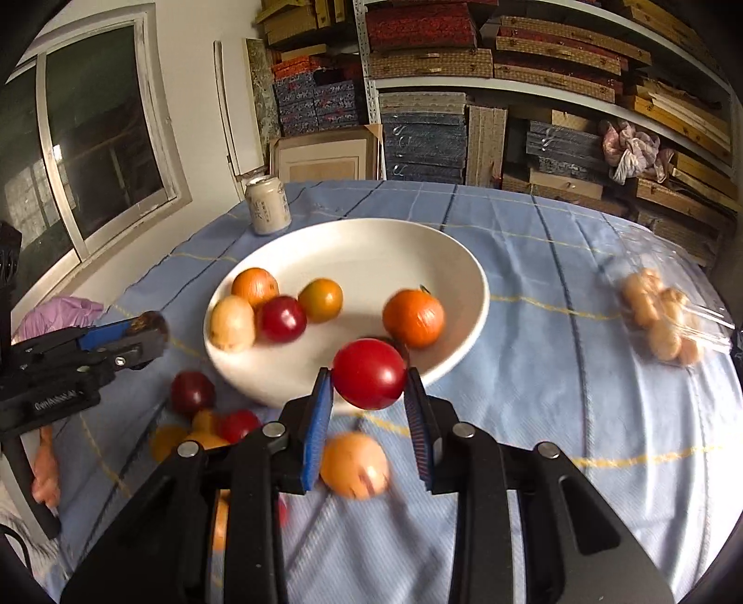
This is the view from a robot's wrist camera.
The small bright red fruit @ <367, 368> and the white bowl: which one is nearer to the camera?
=> The small bright red fruit.
How wide is the yellow-orange round fruit @ <413, 317>, for grasping purposes?
=> Approx. 1.7 in.
Find the distance between the yellow-orange round fruit @ <413, 317> and the dark red fruit @ <192, 390>.
=> Approx. 6.8 in.
